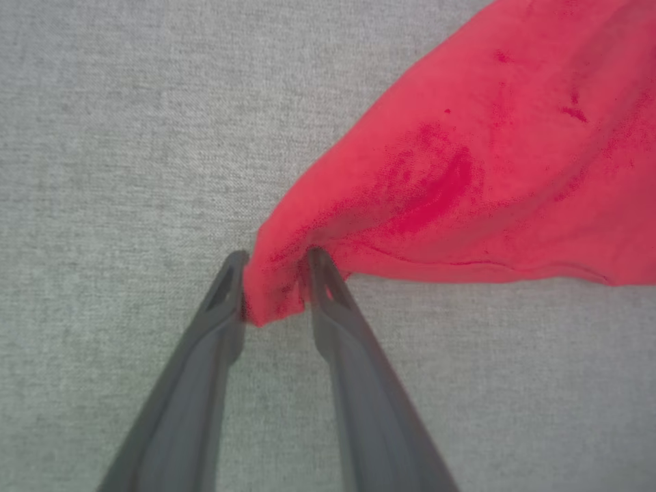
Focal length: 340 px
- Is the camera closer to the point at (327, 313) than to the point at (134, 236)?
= yes
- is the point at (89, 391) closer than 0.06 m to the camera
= no
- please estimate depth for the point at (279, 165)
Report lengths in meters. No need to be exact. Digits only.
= 0.13
